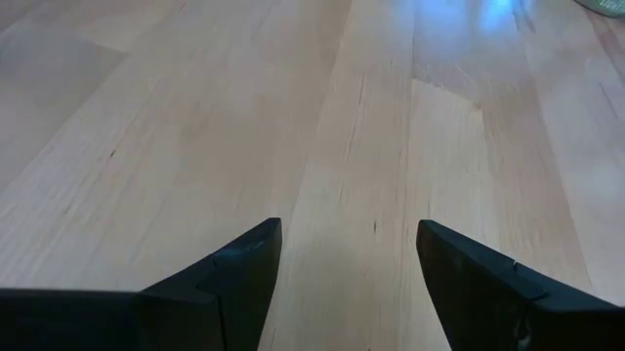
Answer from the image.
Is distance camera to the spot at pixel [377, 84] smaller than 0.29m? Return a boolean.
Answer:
true
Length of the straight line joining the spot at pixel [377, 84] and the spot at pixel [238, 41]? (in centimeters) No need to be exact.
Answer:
~8cm
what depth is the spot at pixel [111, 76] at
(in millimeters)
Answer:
~132mm
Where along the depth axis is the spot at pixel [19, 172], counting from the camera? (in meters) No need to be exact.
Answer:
~0.10m
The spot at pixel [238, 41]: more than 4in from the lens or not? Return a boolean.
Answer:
true
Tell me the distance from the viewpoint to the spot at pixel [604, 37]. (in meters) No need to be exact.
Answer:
~0.28m
